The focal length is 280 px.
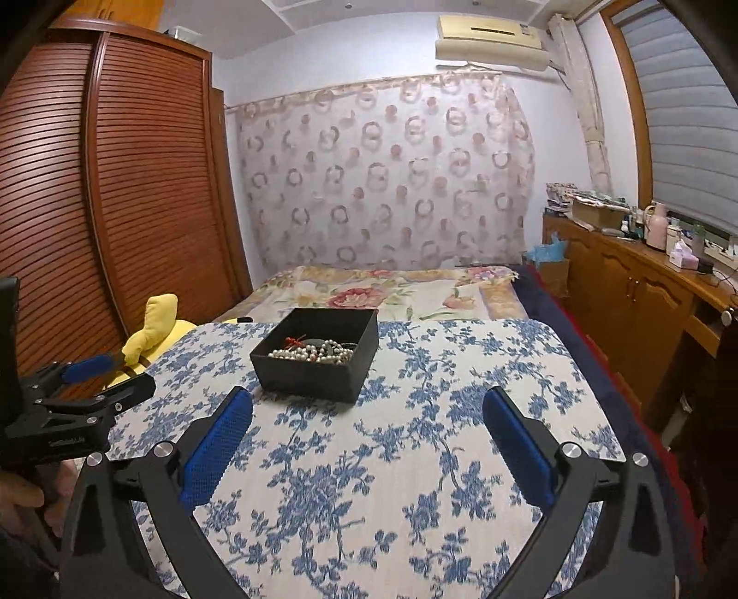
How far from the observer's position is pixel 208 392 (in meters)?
0.343

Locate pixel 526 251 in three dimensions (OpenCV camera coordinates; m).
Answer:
(1.186, -0.440, 1.849)

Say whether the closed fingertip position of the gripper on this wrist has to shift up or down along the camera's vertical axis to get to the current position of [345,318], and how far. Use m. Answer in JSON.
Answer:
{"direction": "up", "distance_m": 0.026}

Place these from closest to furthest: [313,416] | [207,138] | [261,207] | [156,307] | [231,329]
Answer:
1. [313,416]
2. [231,329]
3. [156,307]
4. [207,138]
5. [261,207]

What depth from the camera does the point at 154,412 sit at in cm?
30.1

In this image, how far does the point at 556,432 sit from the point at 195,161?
1.518m

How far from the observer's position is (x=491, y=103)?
154.8 centimetres

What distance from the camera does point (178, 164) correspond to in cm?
90.7

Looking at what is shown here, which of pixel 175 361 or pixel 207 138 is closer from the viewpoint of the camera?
pixel 175 361

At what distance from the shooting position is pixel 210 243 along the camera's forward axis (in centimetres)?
119.5

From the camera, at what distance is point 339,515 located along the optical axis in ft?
0.615

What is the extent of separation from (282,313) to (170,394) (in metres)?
0.837

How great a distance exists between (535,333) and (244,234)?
2.348 meters

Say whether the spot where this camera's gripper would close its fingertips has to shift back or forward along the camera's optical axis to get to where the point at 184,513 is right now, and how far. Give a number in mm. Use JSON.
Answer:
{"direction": "back", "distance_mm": 91}

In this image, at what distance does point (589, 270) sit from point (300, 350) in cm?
171.0

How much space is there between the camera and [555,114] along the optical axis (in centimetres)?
145.8

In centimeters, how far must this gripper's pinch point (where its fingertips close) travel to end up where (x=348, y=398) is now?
19.1

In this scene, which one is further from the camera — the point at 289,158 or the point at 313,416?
the point at 289,158

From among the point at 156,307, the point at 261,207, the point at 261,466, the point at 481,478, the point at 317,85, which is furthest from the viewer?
the point at 261,207

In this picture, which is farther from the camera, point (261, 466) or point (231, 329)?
point (231, 329)

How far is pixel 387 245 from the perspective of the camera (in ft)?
7.176

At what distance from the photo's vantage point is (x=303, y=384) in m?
0.314

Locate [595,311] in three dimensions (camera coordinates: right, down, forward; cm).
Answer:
(131.9, 0.4, 125.5)

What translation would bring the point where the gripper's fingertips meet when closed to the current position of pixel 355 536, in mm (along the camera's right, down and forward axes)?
(-10, 138, 40)

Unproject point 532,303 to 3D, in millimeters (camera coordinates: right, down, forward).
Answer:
(693, -32, 1048)

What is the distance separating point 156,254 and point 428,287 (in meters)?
1.196

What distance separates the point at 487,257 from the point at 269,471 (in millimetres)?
2199
